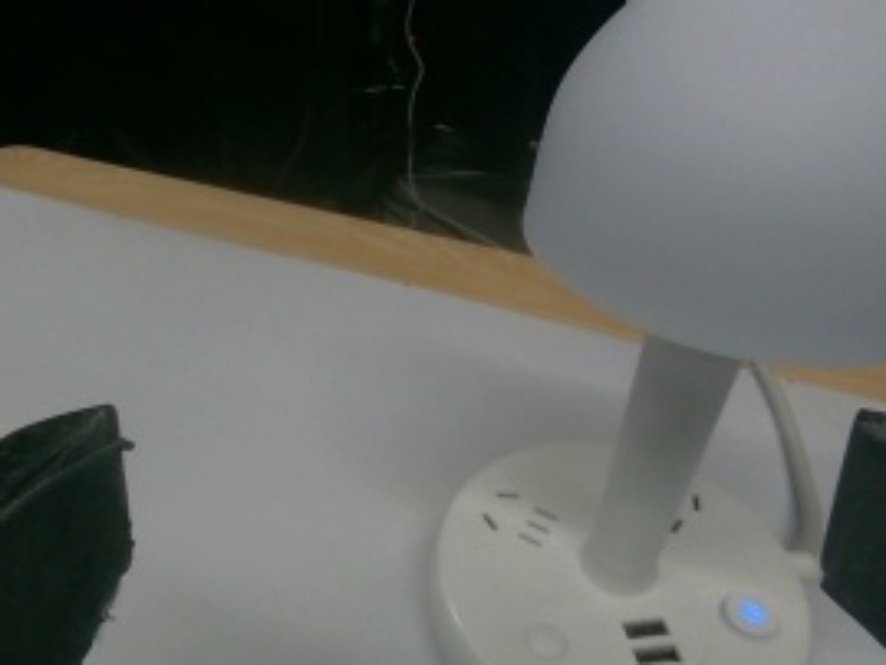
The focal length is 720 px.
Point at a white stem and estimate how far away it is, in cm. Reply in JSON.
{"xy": [686, 376], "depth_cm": 16.8}
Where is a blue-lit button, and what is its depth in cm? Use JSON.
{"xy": [749, 613], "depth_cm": 21.3}
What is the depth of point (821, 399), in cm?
34.4
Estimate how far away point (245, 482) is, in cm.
28.9
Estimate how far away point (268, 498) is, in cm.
28.3
